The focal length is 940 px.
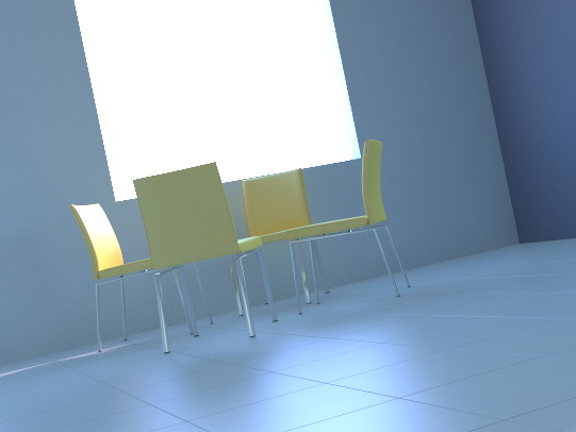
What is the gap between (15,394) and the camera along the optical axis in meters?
3.41

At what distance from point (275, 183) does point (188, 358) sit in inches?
74.4

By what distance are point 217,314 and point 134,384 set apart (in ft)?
7.29

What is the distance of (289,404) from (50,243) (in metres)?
3.09

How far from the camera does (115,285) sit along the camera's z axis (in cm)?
503

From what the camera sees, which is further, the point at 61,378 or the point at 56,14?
the point at 56,14

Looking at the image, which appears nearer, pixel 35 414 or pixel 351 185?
pixel 35 414

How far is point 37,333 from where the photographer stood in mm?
4868

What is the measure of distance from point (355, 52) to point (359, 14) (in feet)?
0.78

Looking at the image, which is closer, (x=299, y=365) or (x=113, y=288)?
(x=299, y=365)

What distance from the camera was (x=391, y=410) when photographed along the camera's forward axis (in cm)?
183

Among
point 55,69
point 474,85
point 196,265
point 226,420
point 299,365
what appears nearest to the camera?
point 226,420

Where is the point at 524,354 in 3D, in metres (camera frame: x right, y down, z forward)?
(0.54, 0.31, 2.12)

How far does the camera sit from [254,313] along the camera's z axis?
4781 mm

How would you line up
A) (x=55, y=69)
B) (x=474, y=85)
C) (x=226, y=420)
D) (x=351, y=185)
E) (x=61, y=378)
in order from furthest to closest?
(x=474, y=85) → (x=351, y=185) → (x=55, y=69) → (x=61, y=378) → (x=226, y=420)

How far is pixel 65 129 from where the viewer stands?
5010 millimetres

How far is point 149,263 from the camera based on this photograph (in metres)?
4.34

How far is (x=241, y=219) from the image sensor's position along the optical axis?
5.31 meters

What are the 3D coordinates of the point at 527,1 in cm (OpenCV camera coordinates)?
(139, -124, 545)

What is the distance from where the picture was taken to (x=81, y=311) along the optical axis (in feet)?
16.3

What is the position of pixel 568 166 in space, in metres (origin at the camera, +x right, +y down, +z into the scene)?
(1.61, -0.28, 5.37)

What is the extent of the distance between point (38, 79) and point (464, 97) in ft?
8.43

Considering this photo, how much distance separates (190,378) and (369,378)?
2.69ft
